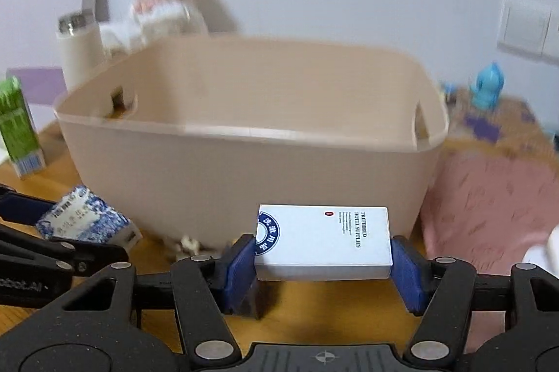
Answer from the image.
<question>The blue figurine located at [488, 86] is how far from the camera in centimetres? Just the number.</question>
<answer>51.5</answer>
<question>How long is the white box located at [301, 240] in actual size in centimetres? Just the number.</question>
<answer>5.0</answer>
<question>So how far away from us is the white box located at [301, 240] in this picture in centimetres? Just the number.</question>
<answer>13.4</answer>
